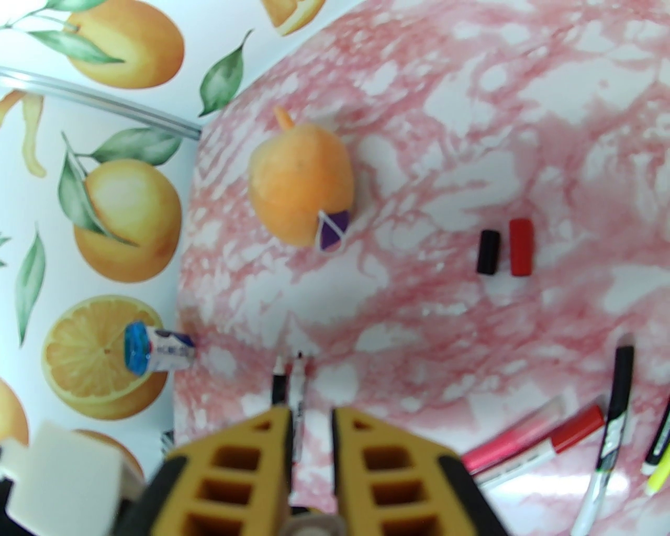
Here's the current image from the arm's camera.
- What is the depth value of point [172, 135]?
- 0.769m
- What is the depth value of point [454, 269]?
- 0.250m
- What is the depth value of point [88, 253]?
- 0.614m
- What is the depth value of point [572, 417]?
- 0.154m
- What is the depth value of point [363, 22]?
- 0.382m
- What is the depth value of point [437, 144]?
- 0.278m
